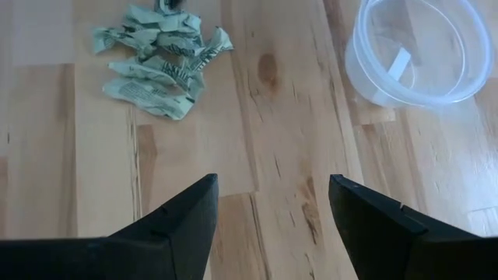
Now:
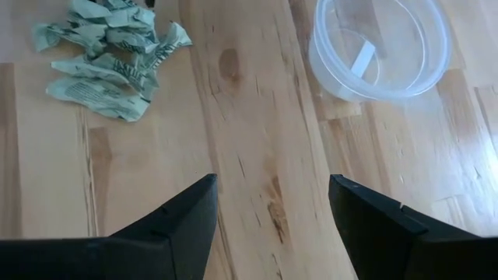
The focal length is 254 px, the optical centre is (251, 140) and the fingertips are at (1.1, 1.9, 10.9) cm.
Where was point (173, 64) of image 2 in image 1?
[215, 66]
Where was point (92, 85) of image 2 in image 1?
[143, 85]
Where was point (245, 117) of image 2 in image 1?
[282, 119]
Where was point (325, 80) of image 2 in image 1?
[361, 84]
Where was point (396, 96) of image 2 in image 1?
[432, 102]
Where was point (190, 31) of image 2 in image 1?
[232, 36]
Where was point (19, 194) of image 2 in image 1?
[74, 185]
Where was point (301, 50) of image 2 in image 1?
[336, 56]
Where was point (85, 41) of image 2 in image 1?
[138, 44]
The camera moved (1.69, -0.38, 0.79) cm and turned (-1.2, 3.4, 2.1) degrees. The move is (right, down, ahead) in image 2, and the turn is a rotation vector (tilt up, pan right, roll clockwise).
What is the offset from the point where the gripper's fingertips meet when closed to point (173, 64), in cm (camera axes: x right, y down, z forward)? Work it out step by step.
Same point in image 1: (215, 66)
Lens distortion: small
Without the rotation = (215, 66) rotated by (1.2, -3.4, -2.1) degrees = (196, 61)
Parallax in x = 196 - 173 = 23 px
Pixels from centre = 196 - 251 = -55 px
Depth = (focal length * move right - pixels from centre * move ahead) / parallax = (254 * 1.69 - (-55) * 0.79) / 23 = (429.26 - (-43.45)) / 23 = 472.71 / 23 = 20.6 cm
Right of the camera = (x - centre x) * depth / focal length = (173 - 251) * 20.6 / 254 = -6.3 cm
Down from the camera = (y - centre y) * depth / focal length = (64 - 140) * 20.6 / 254 = -6.2 cm
Offset = (right, down, depth) - fingertips = (-6.3, -6.2, 20.6) - (1.1, 1.9, 10.9) = (-7.4, -8.1, 9.7) cm
Between the fingers? no
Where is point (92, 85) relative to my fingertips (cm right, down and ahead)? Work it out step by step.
Same point in image 1: (143, 85)
Lens distortion: small
Without the rotation = (143, 85) rotated by (1.2, -3.4, -2.1) degrees = (122, 82)
Parallax in x = 122 - 92 = 30 px
Pixels from centre = 122 - 251 = -129 px
Depth = (focal length * move right - pixels from centre * move ahead) / parallax = (254 * 1.69 - (-129) * 0.79) / 30 = (429.26 - (-101.91)) / 30 = 531.17 / 30 = 17.7 cm
Right of the camera = (x - centre x) * depth / focal length = (92 - 251) * 17.7 / 254 = -11.1 cm
Down from the camera = (y - centre y) * depth / focal length = (85 - 140) * 17.7 / 254 = -3.8 cm
Offset = (right, down, depth) - fingertips = (-11.1, -3.8, 17.7) - (1.1, 1.9, 10.9) = (-12.2, -5.7, 6.8) cm
Between the fingers? no
